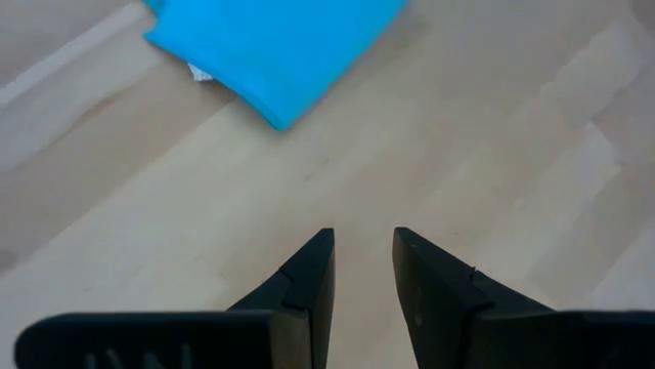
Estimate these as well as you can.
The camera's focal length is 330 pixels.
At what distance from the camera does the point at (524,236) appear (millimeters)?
254
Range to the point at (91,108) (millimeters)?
212
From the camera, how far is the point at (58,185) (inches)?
8.1
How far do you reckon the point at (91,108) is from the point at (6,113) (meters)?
0.048
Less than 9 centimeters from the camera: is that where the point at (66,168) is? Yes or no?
No.
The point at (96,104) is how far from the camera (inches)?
8.4
